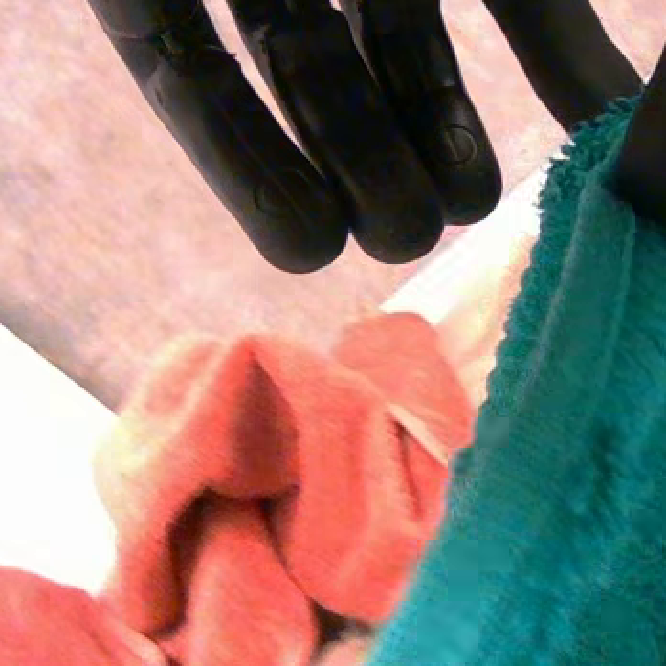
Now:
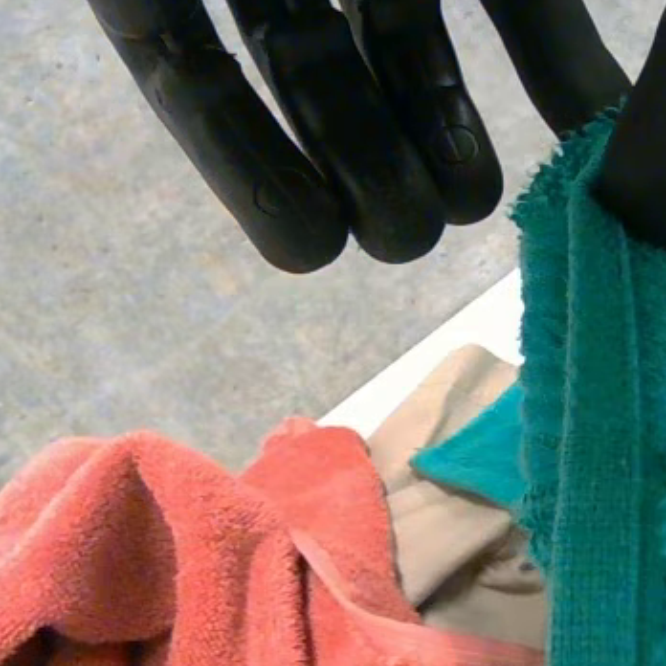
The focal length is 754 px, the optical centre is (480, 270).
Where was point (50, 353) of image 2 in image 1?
[134, 260]
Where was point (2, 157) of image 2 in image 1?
[70, 81]
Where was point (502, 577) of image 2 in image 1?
hidden
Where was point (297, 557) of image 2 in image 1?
[395, 424]
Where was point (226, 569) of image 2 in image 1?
[340, 435]
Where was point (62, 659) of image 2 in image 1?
[214, 509]
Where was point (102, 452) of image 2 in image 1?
[227, 347]
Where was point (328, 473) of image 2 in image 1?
[405, 354]
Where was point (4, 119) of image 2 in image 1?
[66, 44]
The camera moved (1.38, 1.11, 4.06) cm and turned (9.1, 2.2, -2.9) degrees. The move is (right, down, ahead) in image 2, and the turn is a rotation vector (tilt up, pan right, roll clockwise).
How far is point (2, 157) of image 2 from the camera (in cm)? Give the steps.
In image 1: (70, 81)
Lens distortion: small
Without the rotation = (70, 81) rotated by (-9.1, -2.2, 2.9) degrees = (51, 181)
Parallax in x = 51 - 2 = 49 px
Pixels from centre = 51 - 480 = -429 px
Depth = (focal length * move right - pixels from centre * move ahead) / parallax = (754 * 1.38 - (-429) * 4.06) / 49 = (1040.52 - (-1741.74)) / 49 = 2782.26 / 49 = 56.8 cm
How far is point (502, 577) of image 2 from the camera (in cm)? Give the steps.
In image 1: hidden, so can't triangulate
Estimated depth ~ 30.2 cm
